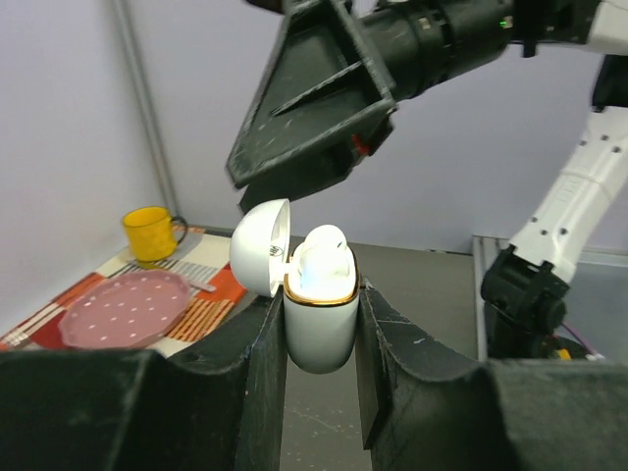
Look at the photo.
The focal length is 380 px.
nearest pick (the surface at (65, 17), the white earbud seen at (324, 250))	The white earbud seen at (324, 250).
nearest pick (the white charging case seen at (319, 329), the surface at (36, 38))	The white charging case seen at (319, 329).
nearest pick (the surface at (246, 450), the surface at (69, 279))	The surface at (246, 450).
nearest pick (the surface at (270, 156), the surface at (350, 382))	The surface at (270, 156).
